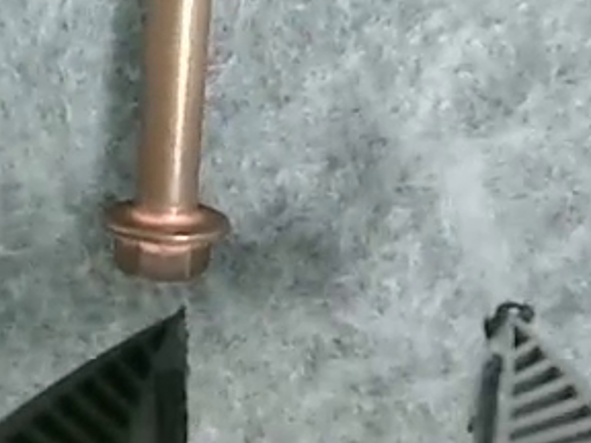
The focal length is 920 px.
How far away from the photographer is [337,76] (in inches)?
5.70

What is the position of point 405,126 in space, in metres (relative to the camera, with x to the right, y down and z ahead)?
(0.017, -0.015, 0.147)

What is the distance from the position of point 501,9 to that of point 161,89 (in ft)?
0.172

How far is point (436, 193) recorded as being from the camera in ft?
0.492

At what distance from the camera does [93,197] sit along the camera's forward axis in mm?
154

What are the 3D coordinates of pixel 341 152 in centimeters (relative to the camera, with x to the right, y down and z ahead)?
(0.7, -1.1, 14.9)

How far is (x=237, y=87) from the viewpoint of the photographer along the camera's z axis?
0.480 ft

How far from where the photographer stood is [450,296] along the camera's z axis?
0.156m

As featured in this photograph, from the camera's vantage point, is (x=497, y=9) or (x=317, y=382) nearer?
(x=497, y=9)

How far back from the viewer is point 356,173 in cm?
15.0

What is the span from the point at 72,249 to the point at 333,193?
46 millimetres

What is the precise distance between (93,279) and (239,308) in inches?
1.02

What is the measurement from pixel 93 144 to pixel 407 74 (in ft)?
0.171

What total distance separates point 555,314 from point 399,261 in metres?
0.027

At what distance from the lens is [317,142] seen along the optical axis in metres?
0.148

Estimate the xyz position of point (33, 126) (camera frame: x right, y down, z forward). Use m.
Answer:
(-0.043, -0.016, 0.151)

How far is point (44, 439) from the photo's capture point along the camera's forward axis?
0.102 m

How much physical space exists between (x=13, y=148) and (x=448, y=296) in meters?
0.077

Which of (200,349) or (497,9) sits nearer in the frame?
(497,9)

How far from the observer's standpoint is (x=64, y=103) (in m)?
0.149
